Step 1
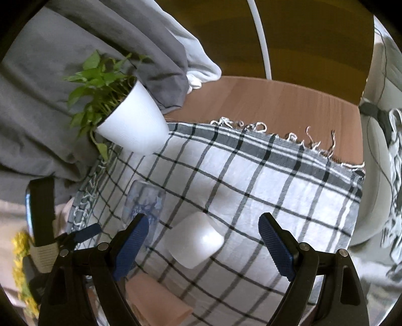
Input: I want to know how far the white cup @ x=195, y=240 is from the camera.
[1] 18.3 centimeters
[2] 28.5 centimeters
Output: [1]
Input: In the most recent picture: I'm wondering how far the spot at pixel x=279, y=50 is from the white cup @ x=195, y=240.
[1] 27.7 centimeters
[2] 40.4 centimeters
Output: [2]
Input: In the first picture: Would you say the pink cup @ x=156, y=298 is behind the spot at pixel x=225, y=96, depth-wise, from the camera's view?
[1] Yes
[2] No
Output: [2]
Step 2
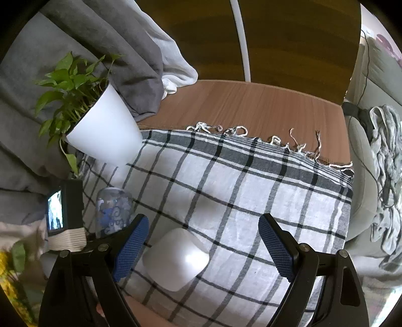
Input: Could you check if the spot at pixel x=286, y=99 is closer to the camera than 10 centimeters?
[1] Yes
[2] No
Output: [2]
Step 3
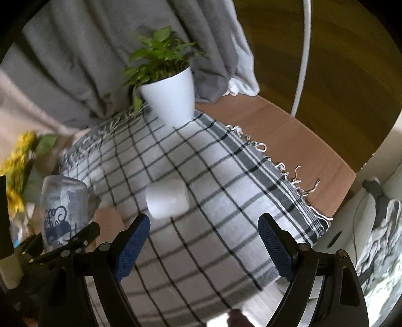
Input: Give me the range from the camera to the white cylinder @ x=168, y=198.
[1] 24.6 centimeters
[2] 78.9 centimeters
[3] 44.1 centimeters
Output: [1]
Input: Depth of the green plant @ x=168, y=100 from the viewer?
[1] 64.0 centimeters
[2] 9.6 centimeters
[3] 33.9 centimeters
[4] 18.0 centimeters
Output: [3]
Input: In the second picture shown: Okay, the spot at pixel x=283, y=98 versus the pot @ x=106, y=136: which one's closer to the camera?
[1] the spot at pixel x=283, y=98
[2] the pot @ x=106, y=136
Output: [2]
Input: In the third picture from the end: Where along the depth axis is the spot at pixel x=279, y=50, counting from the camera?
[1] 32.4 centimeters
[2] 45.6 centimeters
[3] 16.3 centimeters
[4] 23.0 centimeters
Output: [4]
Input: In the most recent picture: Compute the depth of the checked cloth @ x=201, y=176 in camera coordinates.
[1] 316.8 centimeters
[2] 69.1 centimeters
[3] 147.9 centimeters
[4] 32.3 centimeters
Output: [4]
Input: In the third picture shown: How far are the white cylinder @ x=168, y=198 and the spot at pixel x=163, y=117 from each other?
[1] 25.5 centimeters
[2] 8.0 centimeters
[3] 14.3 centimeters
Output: [1]
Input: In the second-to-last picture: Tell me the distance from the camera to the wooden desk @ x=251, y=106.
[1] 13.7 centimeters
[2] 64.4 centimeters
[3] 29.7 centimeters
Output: [3]
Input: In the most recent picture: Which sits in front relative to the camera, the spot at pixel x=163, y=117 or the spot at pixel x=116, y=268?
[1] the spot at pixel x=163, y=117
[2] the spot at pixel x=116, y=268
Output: [2]
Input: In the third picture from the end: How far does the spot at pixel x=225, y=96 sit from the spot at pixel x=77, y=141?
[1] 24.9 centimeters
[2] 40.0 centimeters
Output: [2]
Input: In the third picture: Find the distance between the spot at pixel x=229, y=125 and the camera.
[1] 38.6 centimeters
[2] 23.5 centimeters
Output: [1]
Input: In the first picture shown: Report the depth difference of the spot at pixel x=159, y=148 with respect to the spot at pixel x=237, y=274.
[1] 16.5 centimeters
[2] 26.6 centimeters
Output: [1]
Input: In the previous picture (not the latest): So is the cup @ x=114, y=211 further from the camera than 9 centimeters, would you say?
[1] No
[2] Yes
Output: [2]
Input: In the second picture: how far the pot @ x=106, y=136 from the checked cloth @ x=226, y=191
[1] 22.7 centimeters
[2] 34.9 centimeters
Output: [1]
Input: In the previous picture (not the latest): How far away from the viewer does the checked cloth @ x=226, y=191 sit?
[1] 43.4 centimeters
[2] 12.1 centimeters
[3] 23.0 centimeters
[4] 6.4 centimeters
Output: [3]
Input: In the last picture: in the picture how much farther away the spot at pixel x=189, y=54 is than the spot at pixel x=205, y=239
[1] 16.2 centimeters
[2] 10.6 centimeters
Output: [2]
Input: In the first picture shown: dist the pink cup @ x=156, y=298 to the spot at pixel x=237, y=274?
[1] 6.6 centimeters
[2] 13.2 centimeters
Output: [2]
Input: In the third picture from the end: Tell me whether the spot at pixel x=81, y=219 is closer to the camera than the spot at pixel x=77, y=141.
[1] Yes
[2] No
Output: [2]
